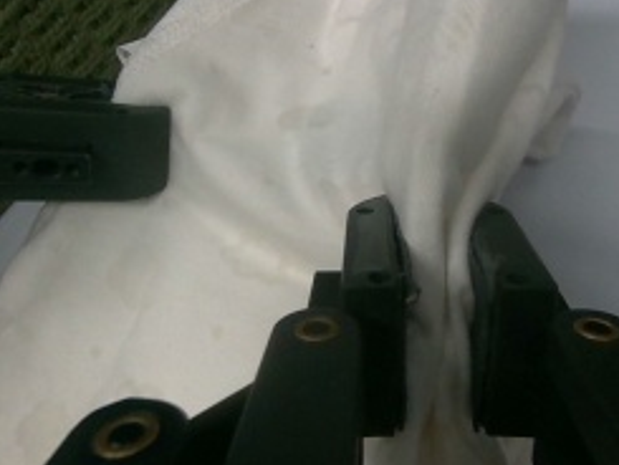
Estimate how far from the lens the cloth near (342,74) is.
=> 0.121 metres.
distance camera the spot at (496,259)
=> 0.079 metres.
Tell me the distance from the camera to the spot at (443,178).
=> 0.084 metres.
am i right that the spot at (514,64) is further from camera than the spot at (216,322)
Answer yes or no.
=> No.
For this image, determine the depth of the spot at (367,130).
=> 0.101 metres.
how about the spot at (509,248), is it farther than 0.04 metres from the camera
Answer yes or no.
=> Yes.
